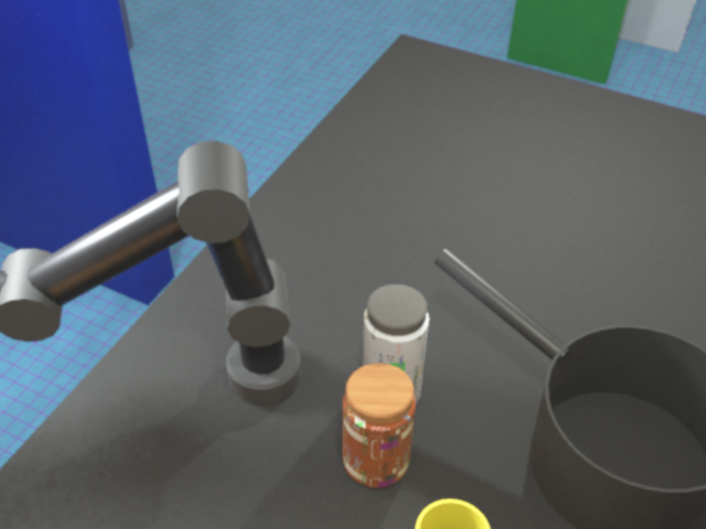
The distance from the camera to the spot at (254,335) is 89.6 cm.
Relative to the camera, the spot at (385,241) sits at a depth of 116.9 cm.
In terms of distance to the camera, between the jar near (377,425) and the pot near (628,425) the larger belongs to the pot.
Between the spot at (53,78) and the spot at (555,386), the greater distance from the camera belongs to the spot at (53,78).
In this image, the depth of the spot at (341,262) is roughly 113.9 cm.
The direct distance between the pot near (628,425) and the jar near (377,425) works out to 31.5 cm.
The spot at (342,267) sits 113.3 cm from the camera.
